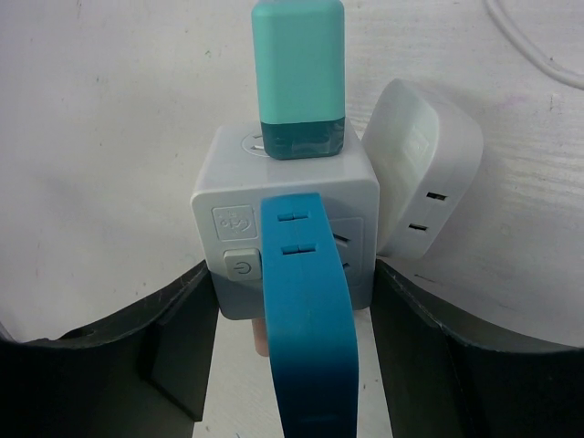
Which one is closer up, the spot at pixel (310, 197) or the spot at pixel (226, 85)? Answer: The spot at pixel (310, 197)
Which one is closer up, the spot at pixel (534, 297) or the spot at pixel (450, 363)? Answer: The spot at pixel (450, 363)
Which one is closer up, the spot at pixel (183, 201) or the spot at pixel (452, 197)? Answer: The spot at pixel (452, 197)
What distance separates the spot at pixel (464, 139) from the camera? Answer: 0.116 m
Tell me the distance between the spot at pixel (464, 139) and the spot at pixel (534, 297). Answer: 0.072 m
What is the direct line distance between the spot at pixel (452, 197) and the spot at pixel (310, 197)? Answer: 0.051 m
distance the spot at pixel (183, 201) and the spot at pixel (450, 363) Answer: 0.225 m
